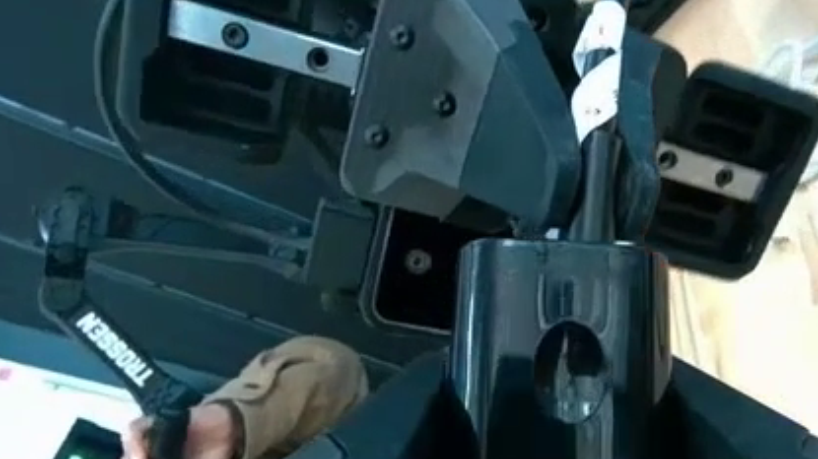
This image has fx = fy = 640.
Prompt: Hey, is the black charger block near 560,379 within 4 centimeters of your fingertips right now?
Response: Yes

